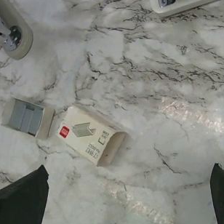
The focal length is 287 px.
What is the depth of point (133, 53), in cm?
23.9
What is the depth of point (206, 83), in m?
0.207
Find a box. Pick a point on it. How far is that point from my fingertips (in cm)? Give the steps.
Where the fingertips would meet: at (128, 177), depth ~ 14.9 cm
Box: at (87, 134), depth ~ 22.9 cm
Forward = object depth - fingertip depth = 22.9 - 14.9 = 8.0 cm
Right of the fingertips ~ -3.6 cm
Down from the fingertips ~ -2.3 cm
Distance = sqrt(forward**2 + right**2 + down**2) = sqrt(8.0**2 + (-3.6)**2 + (-2.3)**2) = 9.1 cm
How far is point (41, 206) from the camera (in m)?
0.139
